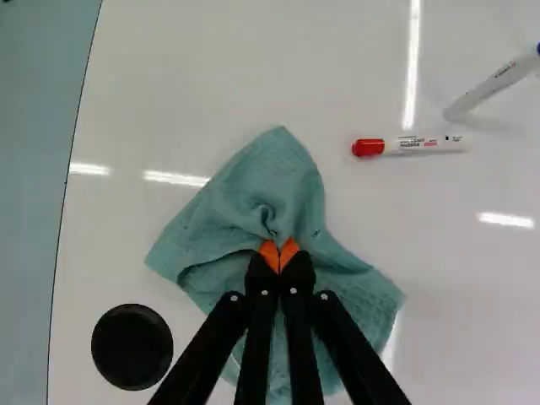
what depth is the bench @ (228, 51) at about 8.9 inches
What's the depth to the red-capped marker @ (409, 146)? about 8.0 inches
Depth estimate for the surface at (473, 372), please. about 8.0 inches
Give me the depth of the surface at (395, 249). about 8.4 inches
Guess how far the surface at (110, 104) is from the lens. about 8.9 inches
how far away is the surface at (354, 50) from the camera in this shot about 8.9 inches
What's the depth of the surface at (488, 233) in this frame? about 8.3 inches
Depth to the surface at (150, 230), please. about 8.6 inches
